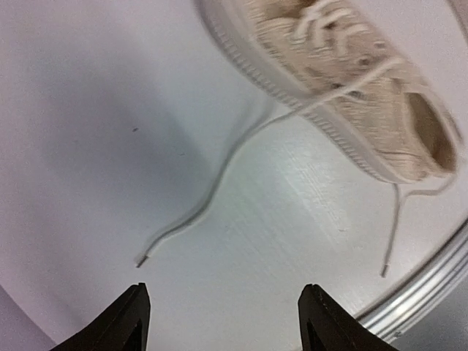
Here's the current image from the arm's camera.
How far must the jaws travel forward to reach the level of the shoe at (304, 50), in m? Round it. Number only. 0.10
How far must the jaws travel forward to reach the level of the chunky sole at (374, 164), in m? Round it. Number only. 0.10
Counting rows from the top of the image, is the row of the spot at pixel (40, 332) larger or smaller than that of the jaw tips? larger
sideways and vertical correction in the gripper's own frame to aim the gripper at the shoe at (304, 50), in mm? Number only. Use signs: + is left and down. -49, -96
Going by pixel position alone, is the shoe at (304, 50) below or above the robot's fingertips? above
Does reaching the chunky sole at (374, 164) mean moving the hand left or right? right
